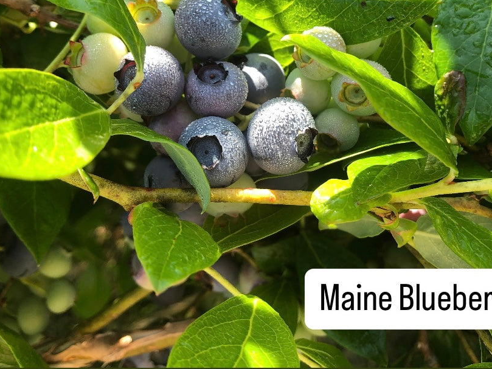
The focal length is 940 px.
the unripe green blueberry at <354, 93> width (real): 1.2 cm
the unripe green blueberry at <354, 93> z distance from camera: 18.8 cm
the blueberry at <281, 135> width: 1.5 cm
